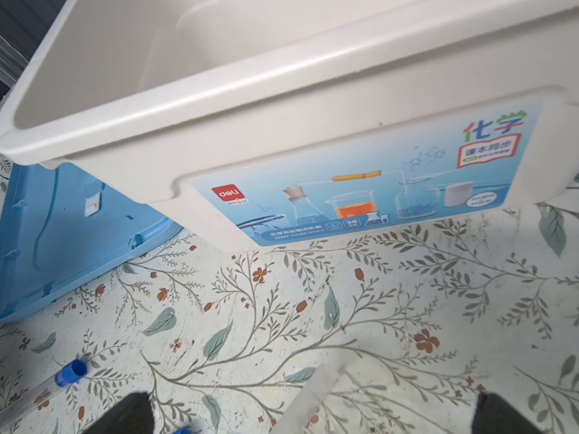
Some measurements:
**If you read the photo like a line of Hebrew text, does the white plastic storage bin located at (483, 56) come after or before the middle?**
before

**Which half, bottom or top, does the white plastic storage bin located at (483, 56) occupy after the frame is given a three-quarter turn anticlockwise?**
bottom

